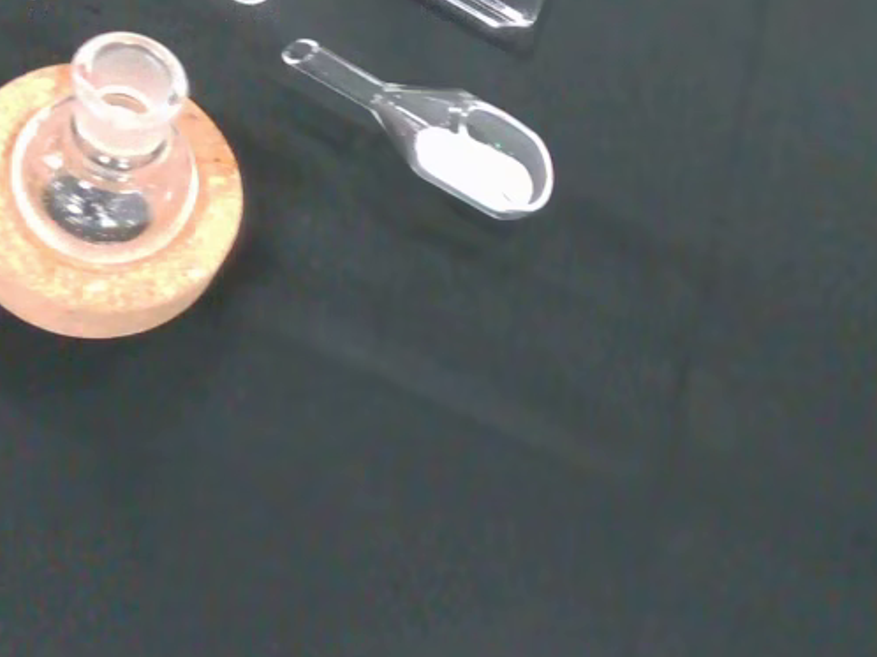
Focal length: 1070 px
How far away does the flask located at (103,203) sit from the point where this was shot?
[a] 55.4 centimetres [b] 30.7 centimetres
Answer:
b
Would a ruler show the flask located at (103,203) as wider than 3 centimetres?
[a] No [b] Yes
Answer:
b
